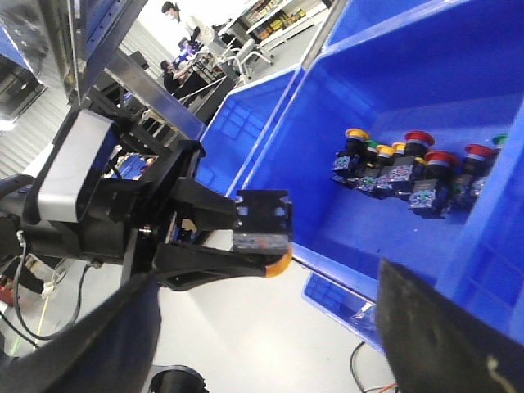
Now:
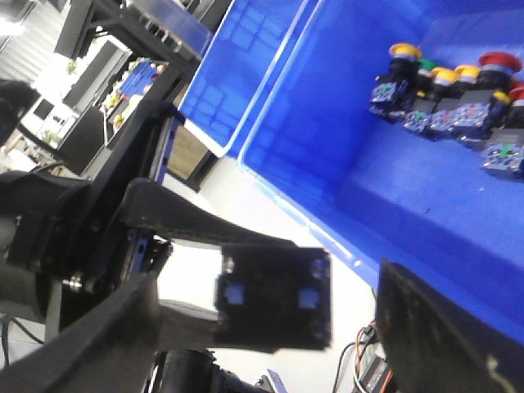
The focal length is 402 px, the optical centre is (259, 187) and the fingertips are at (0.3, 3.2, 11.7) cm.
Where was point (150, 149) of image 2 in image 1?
[184, 168]
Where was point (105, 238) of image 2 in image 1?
[159, 212]
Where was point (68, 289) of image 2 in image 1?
[141, 234]
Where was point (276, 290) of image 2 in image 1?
[263, 208]
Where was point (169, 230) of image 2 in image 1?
[200, 203]
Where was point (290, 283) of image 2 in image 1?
[270, 205]
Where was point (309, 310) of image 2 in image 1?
[279, 216]
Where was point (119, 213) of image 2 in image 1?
[170, 196]
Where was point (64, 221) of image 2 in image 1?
[142, 195]
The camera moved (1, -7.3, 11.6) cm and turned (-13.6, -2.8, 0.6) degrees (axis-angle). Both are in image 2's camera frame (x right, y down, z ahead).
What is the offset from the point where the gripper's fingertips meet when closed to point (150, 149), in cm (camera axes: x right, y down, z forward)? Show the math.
Match in image 1: (184, 168)
Lens distortion: small
Corrected for the turn = (184, 168) rotated by (13.6, 2.8, -0.6) degrees = (201, 71)
Shift in y = 71 - 149 = -78 px
Pixels from centre = 71 - 187 = -116 px
Depth = (focal length * move down - pixels from centre * move ahead) / shift = (402 * (-7.3) - (-116) * 11.6) / (-78) = (-2934.6 - (-1345.6)) / (-78) = -1589 / (-78) = 20.4 cm
Right of the camera = (x - centre x) * depth / focal length = (150 - 259) * 20.4 / 402 = -5.5 cm
Down from the camera = (y - centre y) * depth / focal length = (149 - 187) * 20.4 / 402 = -1.9 cm
From the fingertips = (right, down, depth) - fingertips = (-5.5, -1.9, 20.4) - (0.3, 3.2, 11.7) = (-5.8, -5.1, 8.7) cm
Is that point where the fingertips would close? no
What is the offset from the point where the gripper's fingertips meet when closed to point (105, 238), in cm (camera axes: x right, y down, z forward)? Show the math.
Match in image 1: (159, 212)
Lens distortion: small
Corrected for the turn = (159, 212) rotated by (13.6, 2.8, -0.6) degrees = (178, 117)
Shift in y = 117 - 238 = -121 px
Pixels from centre = 117 - 187 = -70 px
Depth = (focal length * move down - pixels from centre * move ahead) / shift = (402 * (-7.3) - (-70) * 11.6) / (-121) = (-2934.6 - (-812)) / (-121) = -2122.6 / (-121) = 17.5 cm
Right of the camera = (x - centre x) * depth / focal length = (105 - 259) * 17.5 / 402 = -6.7 cm
Down from the camera = (y - centre y) * depth / focal length = (238 - 187) * 17.5 / 402 = 2.2 cm
From the fingertips = (right, down, depth) - fingertips = (-6.7, 2.2, 17.5) - (0.3, 3.2, 11.7) = (-7.0, -1.0, 5.8) cm
Is that point where the fingertips would close? no
